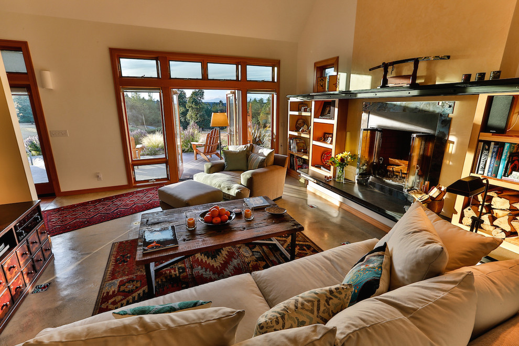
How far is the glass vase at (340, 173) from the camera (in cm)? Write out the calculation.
Opposite edges: (340, 166), (339, 182)
Real size: about 25.8 cm
Apparent size = sqrt((340 - 339)^2 + (182 - 166)^2) = 16 px
Focal length: about 250 px
Distance from the camera = focal length * real size / apparent size = 250 * 25.8 / 16 = 403.1 cm
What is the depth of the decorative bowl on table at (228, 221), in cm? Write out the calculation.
Opposite edges: (198, 219), (235, 217)
Real size: about 36.6 cm
Apparent size = sqrt((235 - 198)^2 + (219 - 217)^2) = 37 px
Distance from the camera = focal length * real size / apparent size = 250 * 36.6 / 37 = 247.3 cm
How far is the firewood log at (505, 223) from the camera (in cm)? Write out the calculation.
Opposite edges: (493, 222), (515, 231)
Real size: about 22.5 cm
Apparent size = sqrt((515 - 493)^2 + (231 - 222)^2) = 24 px
Distance from the camera = focal length * real size / apparent size = 250 * 22.5 / 24 = 234.4 cm
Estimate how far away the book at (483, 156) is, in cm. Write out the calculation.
Opposite edges: (486, 142), (479, 174)
Real size: about 30.8 cm
Apparent size = sqrt((486 - 479)^2 + (174 - 142)^2) = 33 px
Distance from the camera = focal length * real size / apparent size = 250 * 30.8 / 33 = 233.3 cm
